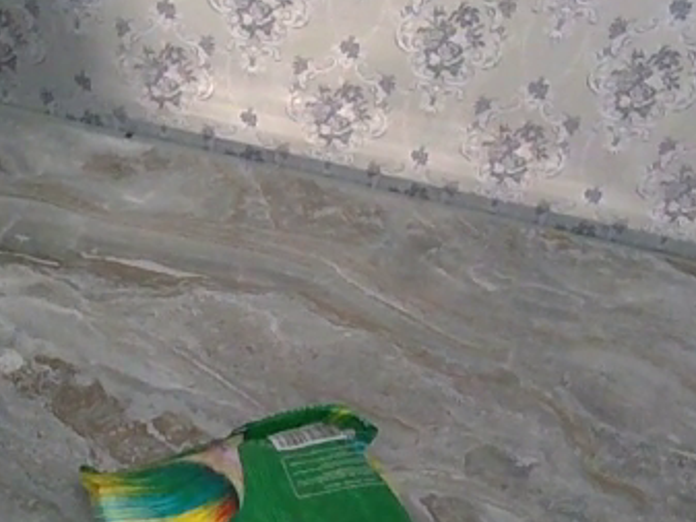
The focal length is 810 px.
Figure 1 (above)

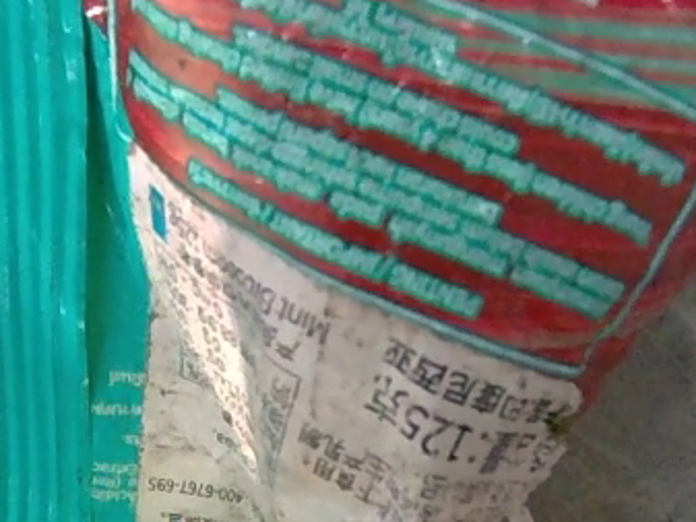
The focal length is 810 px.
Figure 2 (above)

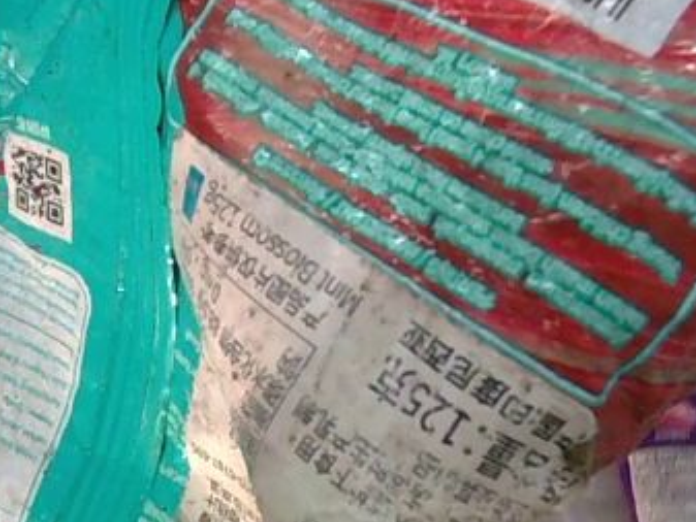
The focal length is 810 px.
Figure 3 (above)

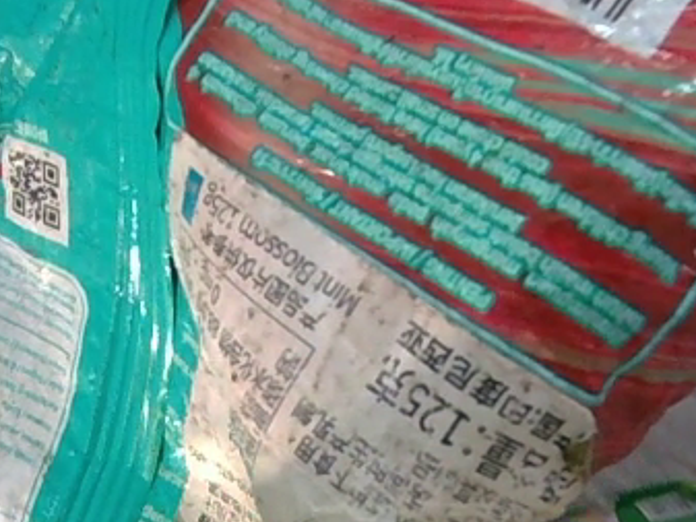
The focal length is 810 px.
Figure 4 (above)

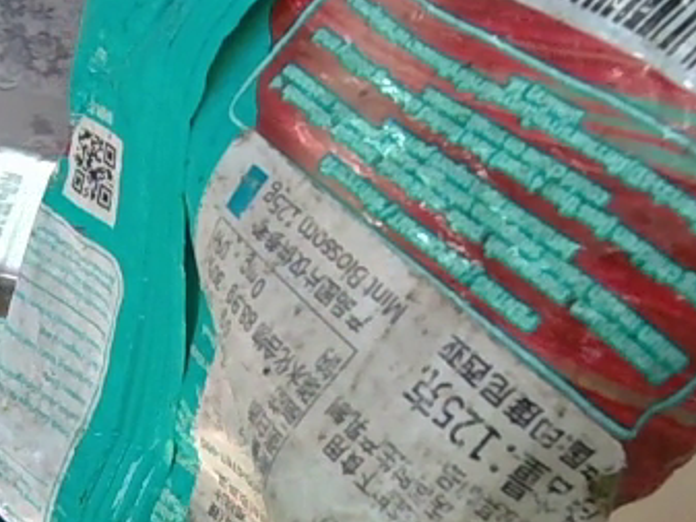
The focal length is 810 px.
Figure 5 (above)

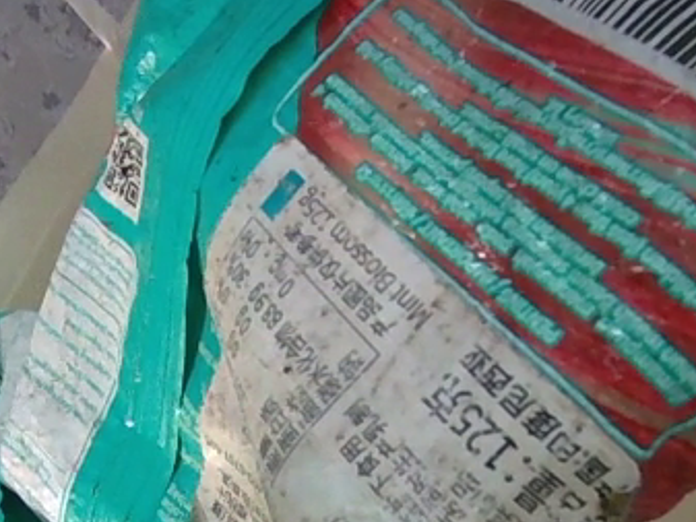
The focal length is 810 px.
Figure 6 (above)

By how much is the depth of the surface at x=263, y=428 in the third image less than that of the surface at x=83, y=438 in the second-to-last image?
1.5 inches
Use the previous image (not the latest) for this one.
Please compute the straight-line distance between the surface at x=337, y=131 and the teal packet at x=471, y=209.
0.6 inches
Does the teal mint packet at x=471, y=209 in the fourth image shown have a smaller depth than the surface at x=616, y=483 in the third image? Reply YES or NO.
YES
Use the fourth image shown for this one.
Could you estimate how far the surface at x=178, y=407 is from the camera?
3.8 inches
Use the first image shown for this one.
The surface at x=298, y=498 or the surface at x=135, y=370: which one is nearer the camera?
the surface at x=298, y=498
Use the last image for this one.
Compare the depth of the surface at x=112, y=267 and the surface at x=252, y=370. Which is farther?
the surface at x=112, y=267
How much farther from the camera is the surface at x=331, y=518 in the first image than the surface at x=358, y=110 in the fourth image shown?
9.6 inches
